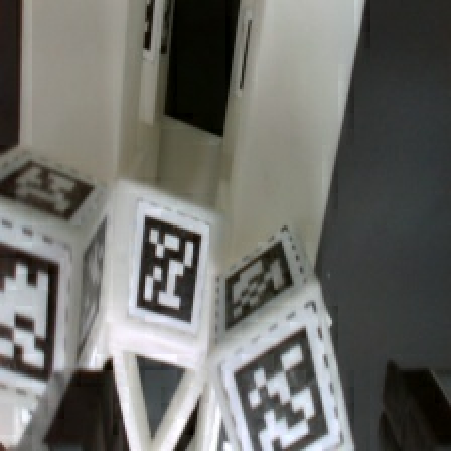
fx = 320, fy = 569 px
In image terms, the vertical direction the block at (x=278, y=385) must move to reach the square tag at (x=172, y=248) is up.
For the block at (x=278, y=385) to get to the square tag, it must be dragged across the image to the left.
